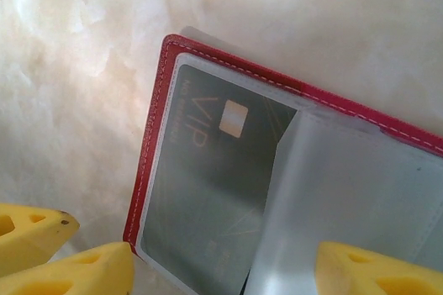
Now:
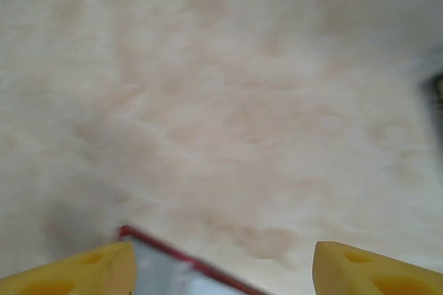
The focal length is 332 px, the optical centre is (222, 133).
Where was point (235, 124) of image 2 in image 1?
out of view
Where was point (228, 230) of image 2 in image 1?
out of view
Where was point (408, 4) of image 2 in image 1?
out of view
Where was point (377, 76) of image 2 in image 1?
out of view
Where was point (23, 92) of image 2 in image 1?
out of view
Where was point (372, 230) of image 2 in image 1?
out of view
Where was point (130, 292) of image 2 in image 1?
on the gripper
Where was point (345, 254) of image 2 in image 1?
on the gripper
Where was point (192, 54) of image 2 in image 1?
out of view
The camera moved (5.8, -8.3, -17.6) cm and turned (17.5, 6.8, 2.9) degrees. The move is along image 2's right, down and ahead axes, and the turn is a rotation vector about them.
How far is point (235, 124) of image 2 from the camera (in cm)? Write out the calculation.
Same point in image 1: out of view, so can't triangulate
Depth ≈ 26.3 cm
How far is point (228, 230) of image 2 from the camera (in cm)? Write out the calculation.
Same point in image 1: out of view, so can't triangulate
Depth ≈ 25.9 cm
